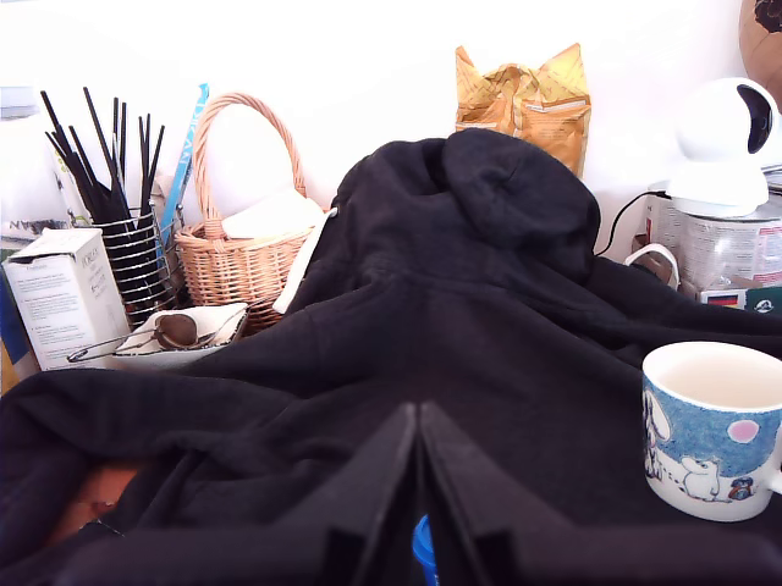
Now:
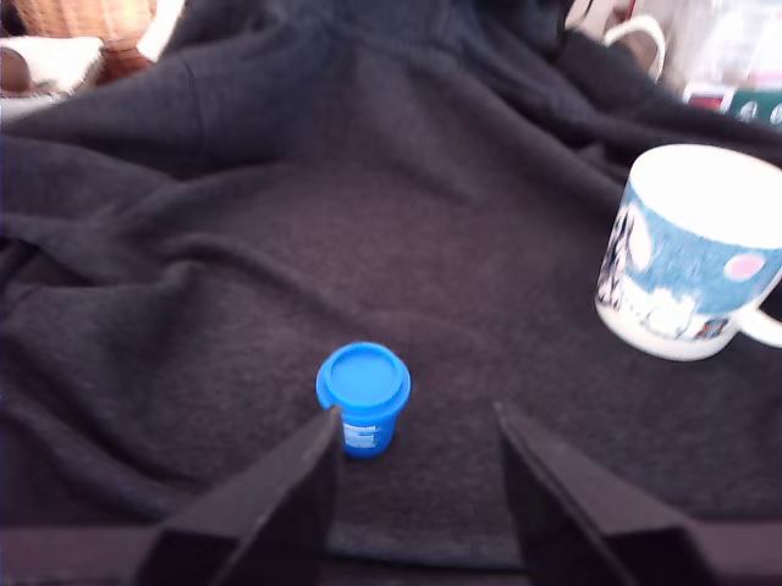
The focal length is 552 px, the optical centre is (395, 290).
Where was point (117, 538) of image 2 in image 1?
on the gripper
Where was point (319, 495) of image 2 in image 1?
on the gripper
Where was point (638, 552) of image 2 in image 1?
on the gripper
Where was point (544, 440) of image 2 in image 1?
on the gripper
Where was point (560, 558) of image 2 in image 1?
on the gripper
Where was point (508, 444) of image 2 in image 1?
on the gripper
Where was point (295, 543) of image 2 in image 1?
on the gripper
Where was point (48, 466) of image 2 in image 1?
out of view
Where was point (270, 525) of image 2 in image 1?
on the gripper
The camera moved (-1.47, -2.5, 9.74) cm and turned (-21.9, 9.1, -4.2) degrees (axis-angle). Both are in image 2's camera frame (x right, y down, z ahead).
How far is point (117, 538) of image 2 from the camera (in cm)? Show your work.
In image 1: it moves with the camera, so can't triangulate
Depth by eye ≈ 5.7 cm
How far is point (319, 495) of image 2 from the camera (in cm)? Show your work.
In image 1: it moves with the camera, so can't triangulate
Depth by eye ≈ 11.1 cm
